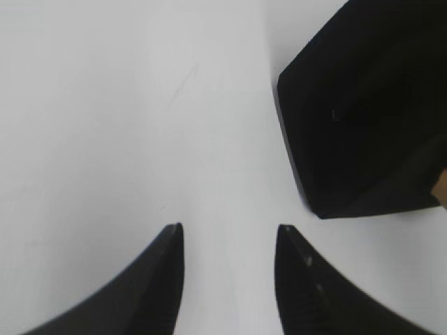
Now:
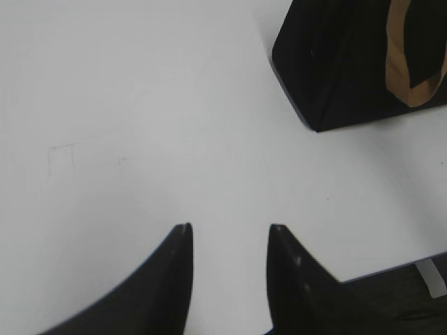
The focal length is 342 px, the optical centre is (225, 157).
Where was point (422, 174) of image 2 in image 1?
[431, 303]
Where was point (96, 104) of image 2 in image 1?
out of view
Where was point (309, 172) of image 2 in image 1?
hidden
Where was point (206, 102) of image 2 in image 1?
[138, 155]
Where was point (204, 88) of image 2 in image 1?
[138, 128]
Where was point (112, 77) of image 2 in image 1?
out of view
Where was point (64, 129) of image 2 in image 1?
out of view
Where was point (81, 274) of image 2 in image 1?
out of view
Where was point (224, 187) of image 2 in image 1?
hidden
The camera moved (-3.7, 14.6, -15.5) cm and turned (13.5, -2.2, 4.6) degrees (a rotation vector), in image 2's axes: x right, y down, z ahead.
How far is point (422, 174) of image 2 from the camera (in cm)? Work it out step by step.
In image 1: (431, 303)
Lens distortion: small
Corrected for the turn = (431, 303) rotated by (-13.5, 2.2, -4.6) degrees = (497, 395)
Parallax in y = 395 - 174 = 221 px
Pixels from centre = 395 - 157 = 238 px
Depth = (focal length · move down - pixels from centre · move ahead) / parallax = (342 · 14.6 - 238 · (-15.5)) / 221 = (4993.2 - (-3689)) / 221 = 8682.2 / 221 = 39.3 cm
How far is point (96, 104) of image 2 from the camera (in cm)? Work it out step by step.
In image 1: out of view, so can't triangulate
Depth ≈ 43.6 cm
